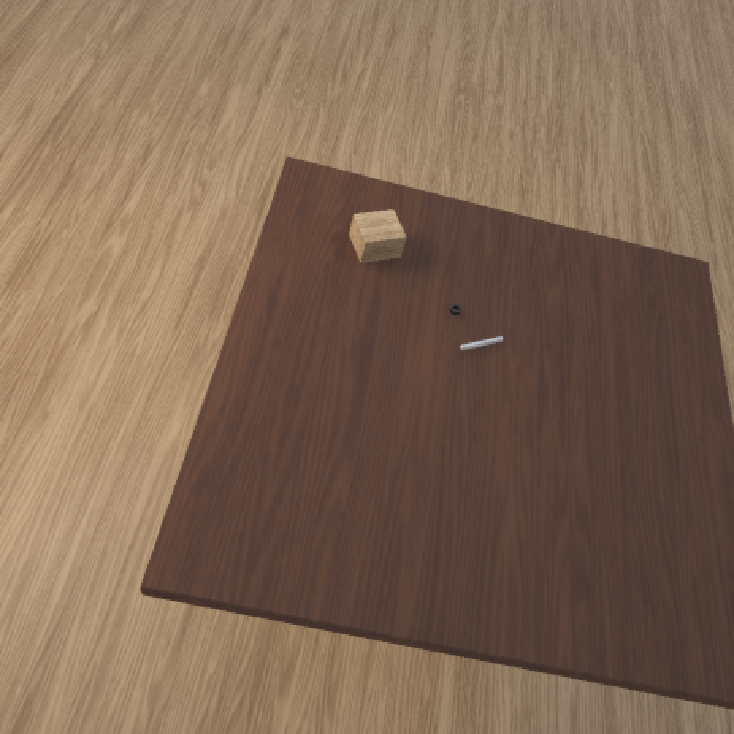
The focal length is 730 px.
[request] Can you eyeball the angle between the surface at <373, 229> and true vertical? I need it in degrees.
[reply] about 90°
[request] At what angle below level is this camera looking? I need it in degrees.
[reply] about 54°
